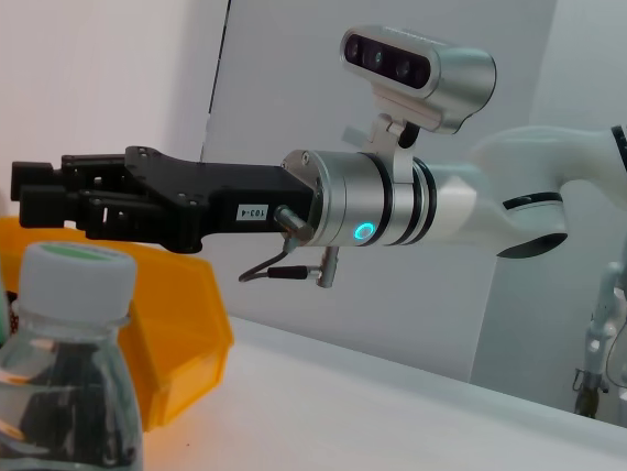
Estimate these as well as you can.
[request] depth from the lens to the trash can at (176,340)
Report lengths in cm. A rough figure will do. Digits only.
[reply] 55
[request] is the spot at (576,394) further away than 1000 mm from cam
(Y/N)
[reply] Y
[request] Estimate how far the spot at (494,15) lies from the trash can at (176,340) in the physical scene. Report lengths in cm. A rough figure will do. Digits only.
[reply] 55
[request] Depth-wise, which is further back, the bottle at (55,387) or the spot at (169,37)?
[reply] spot at (169,37)
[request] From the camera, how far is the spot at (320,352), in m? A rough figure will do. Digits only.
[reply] 0.82
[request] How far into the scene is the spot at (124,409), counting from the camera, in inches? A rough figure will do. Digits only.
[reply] 8
